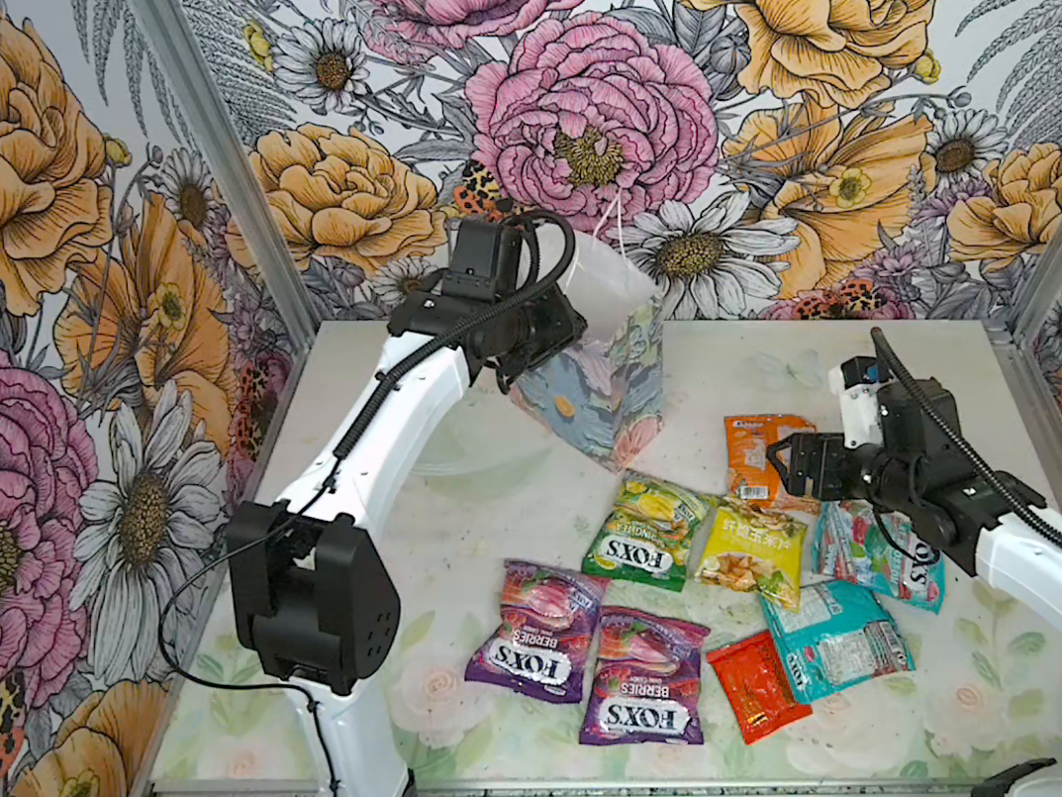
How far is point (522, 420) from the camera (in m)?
1.11
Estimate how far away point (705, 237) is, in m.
1.15
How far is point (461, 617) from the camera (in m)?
0.92
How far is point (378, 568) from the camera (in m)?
0.51
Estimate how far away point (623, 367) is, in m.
0.92
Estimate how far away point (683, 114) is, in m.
1.00
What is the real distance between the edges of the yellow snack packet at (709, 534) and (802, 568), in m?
0.12
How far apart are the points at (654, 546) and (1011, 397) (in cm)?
61.4
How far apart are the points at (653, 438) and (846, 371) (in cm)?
37.6
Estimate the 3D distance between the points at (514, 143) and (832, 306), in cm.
58.1
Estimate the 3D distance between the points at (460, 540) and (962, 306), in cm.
89.5
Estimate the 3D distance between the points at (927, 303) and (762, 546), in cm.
56.8
